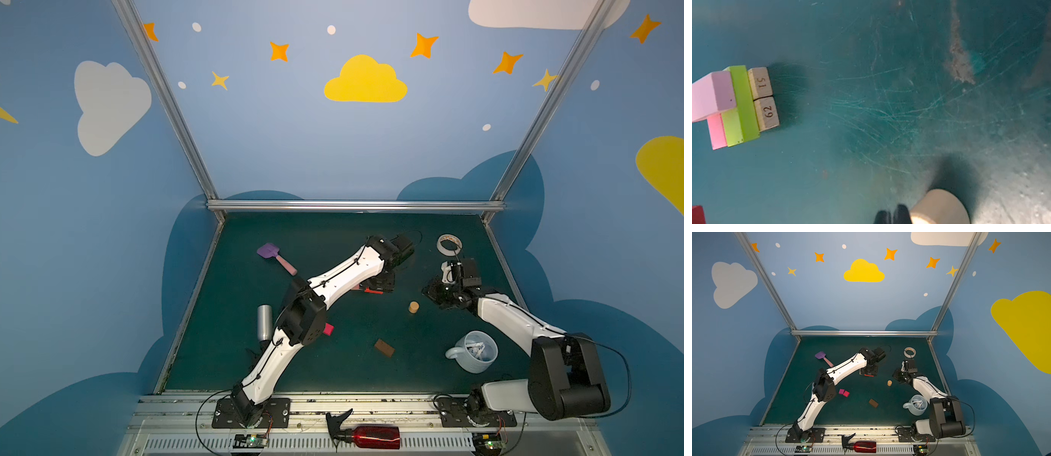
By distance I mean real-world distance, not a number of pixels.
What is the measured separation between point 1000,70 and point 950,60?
2.6 cm

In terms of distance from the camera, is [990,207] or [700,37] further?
[700,37]

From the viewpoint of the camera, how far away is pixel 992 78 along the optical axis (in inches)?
5.41

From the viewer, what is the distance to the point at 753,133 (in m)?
0.246

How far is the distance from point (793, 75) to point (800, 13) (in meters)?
0.048

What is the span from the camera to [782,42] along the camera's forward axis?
0.774 feet

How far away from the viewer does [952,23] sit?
5.66 inches

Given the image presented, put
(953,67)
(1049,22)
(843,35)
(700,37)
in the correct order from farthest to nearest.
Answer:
(700,37) > (843,35) > (953,67) > (1049,22)

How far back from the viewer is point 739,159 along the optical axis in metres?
0.311

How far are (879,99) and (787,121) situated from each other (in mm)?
103

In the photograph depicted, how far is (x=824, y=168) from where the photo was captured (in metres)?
0.230

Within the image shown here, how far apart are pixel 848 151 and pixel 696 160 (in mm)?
265

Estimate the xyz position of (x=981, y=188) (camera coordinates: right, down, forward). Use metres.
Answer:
(0.058, 0.036, 0.154)

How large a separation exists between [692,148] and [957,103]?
35.9 centimetres

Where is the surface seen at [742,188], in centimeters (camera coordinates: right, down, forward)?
(-13.2, 7.1, 31.6)

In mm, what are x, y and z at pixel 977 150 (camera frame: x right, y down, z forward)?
(56, 18, 151)

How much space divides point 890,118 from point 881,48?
0.042m

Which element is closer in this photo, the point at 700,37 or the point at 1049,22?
the point at 1049,22

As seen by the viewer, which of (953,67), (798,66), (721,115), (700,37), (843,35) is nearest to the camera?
(953,67)

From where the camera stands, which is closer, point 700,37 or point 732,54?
point 732,54

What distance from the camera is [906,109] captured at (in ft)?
0.564

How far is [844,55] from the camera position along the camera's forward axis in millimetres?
195

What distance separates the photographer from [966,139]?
0.153 meters
